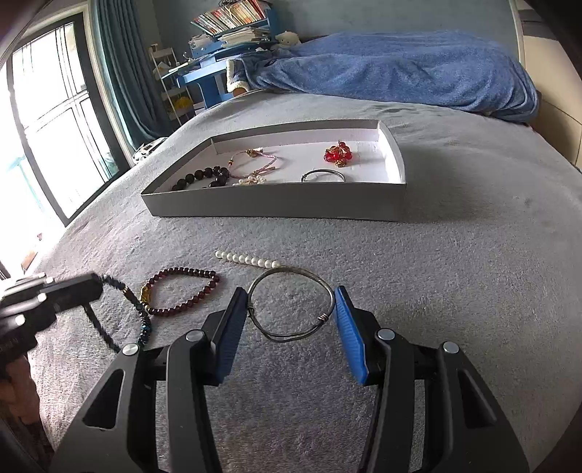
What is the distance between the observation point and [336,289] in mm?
116

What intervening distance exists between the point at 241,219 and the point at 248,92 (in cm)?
85.7

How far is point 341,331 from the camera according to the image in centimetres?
9.8

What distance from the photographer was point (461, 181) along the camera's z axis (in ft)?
0.671

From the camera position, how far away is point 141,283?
0.569ft

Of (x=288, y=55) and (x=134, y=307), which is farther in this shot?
(x=288, y=55)

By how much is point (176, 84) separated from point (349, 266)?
2.353 m

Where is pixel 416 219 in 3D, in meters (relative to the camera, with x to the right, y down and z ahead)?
(0.112, -0.017, 0.172)

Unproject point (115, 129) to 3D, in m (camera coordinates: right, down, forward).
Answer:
(-1.525, -0.967, 1.359)

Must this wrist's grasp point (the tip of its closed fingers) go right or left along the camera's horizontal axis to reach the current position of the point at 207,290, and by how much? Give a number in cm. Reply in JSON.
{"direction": "left", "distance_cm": 6.0}

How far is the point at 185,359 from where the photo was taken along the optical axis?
0.062m

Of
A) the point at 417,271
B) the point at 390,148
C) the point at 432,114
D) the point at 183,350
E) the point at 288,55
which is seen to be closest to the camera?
the point at 183,350

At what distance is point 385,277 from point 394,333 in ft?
0.232

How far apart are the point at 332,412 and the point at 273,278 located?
9.7 cm

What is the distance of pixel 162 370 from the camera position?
62mm

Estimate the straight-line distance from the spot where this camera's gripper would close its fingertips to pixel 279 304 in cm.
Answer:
1.3

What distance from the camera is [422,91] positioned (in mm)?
566

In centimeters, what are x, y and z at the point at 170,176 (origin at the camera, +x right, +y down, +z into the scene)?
(-17.0, -9.0, 28.3)

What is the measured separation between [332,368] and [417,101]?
2.848 ft

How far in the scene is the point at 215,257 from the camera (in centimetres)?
18.2

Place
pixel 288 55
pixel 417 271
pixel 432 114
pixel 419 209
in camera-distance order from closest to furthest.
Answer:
pixel 417 271 < pixel 419 209 < pixel 432 114 < pixel 288 55

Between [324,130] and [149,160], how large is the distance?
415 mm

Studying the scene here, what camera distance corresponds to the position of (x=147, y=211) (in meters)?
0.272

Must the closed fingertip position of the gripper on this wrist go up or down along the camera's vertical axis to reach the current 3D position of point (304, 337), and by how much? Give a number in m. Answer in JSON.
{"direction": "down", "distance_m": 0.020}

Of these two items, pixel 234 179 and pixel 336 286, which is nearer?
pixel 336 286

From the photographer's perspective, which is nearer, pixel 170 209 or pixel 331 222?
pixel 331 222

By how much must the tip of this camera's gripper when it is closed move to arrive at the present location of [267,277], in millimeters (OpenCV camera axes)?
(-16, -9, 28)
